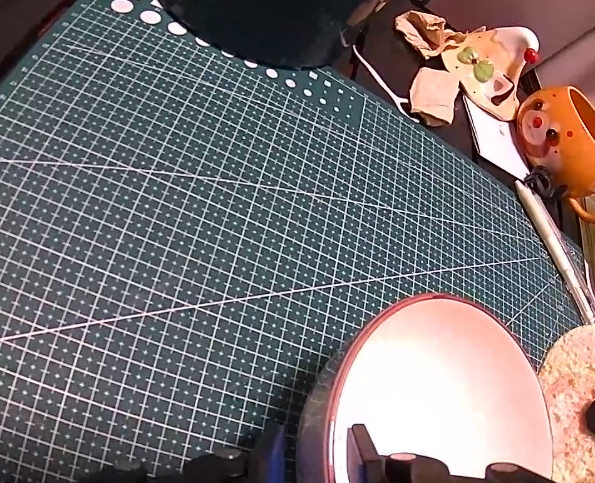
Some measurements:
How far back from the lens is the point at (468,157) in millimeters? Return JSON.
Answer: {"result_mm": 345}
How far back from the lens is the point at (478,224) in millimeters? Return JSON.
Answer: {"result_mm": 309}
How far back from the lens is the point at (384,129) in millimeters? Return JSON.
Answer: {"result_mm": 298}
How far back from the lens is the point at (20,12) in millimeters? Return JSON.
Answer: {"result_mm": 203}
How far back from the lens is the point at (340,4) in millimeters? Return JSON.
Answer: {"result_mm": 243}
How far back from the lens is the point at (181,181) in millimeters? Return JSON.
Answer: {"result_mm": 208}
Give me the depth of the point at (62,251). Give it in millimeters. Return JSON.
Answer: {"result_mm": 169}
